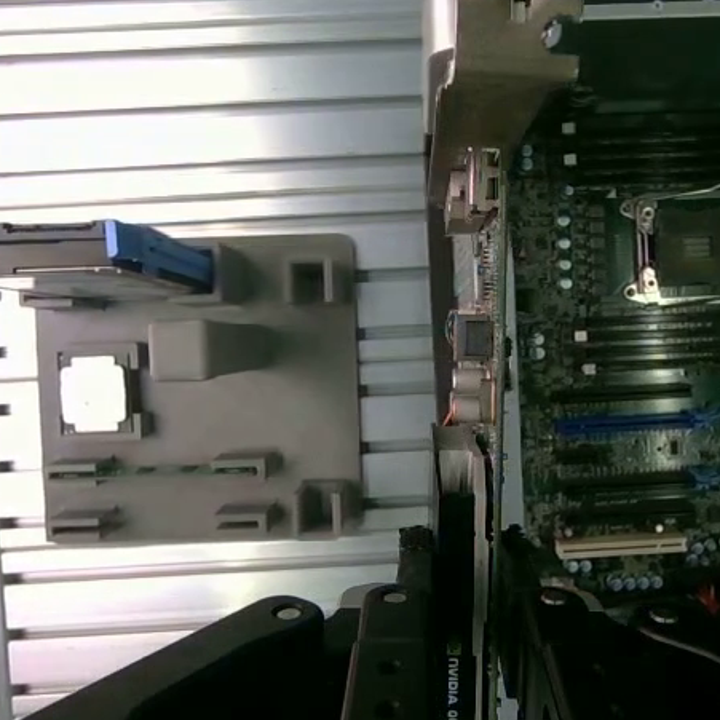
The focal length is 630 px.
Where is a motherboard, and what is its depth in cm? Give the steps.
Location: (711, 356)
Edge pixels: (701, 568), (707, 115)
Size in the image = √((707 − 701)² + (568 − 115)²) = 453 px
Real size ≈ 30.4 cm
Depth = focal length × real size ÷ size in the image = 630 × 30.4 ÷ 453 = 42.3 cm
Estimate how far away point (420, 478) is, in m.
0.442
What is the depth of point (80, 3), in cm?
43.2
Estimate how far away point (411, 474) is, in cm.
44.3
